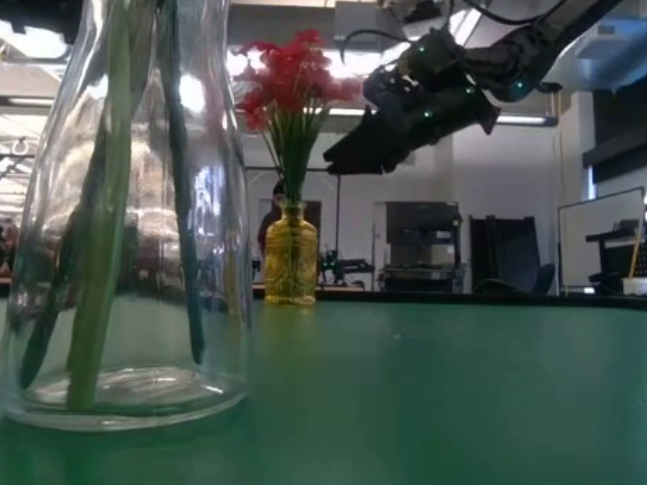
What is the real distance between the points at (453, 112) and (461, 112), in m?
0.011
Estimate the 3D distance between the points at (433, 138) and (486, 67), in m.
0.099
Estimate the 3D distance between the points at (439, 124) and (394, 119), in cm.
9.3
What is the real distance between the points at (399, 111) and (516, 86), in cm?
15.6
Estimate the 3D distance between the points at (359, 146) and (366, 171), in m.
0.093
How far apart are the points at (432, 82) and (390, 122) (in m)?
0.139
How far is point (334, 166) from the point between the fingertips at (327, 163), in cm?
3.5
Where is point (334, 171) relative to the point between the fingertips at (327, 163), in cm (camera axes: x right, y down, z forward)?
0.9, 0.6, 3.3
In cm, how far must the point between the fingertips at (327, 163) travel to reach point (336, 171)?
3.6
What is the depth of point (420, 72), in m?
0.593
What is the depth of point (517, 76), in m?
0.519
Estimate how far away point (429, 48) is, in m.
0.585
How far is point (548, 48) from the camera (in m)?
0.513
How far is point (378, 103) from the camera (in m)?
0.496
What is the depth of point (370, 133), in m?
0.539
